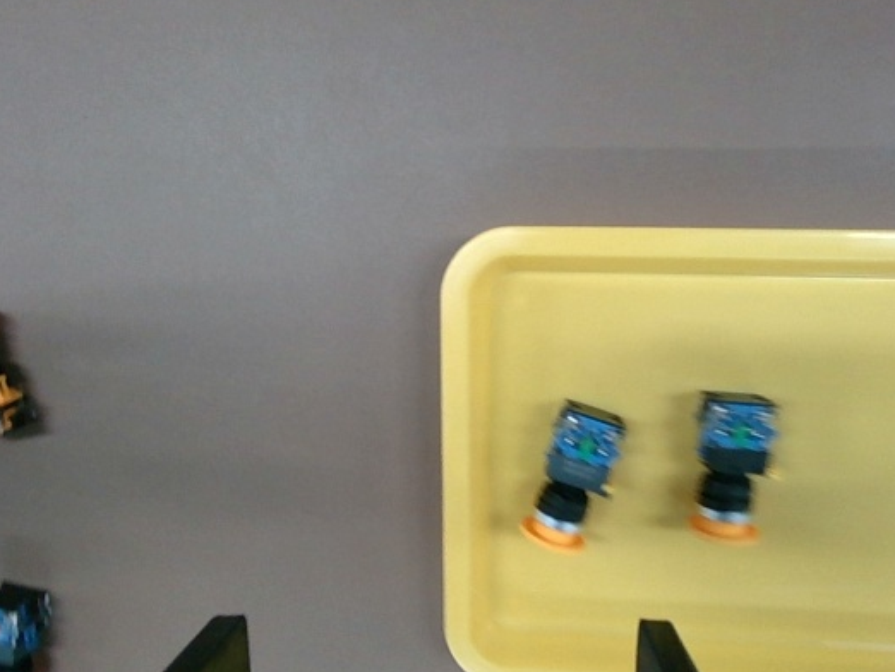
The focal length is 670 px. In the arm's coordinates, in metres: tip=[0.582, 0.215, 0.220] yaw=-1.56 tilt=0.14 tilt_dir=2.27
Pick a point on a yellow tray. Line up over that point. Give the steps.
Yellow tray: pixel (508, 290)
Going straight down, the gripper lands at: (515, 419)
Error right in the picture ≈ -0.002 m
Error up in the picture ≈ 0.073 m
Picture right, in the arm's axes = (cos(yaw), sin(yaw)) = (cos(-1.56), sin(-1.56)) = (0.011, -1.000)
Picture up, in the arm's axes = (-sin(yaw), cos(yaw)) = (1.000, 0.011)
Move = error right × picture right + error up × picture up = -0.002 × (0.011, -1.000) + 0.073 × (1.000, 0.011) = (0.073, 0.003) m
Target = tip + move = (0.582, 0.215) + (0.073, 0.003) = (0.655, 0.218) m
Length of the move = √(0.073² + 0.003²) = 0.073 m
Lined up before the move (within 0.02 m)? 0.073 ≥ 0.02, so no
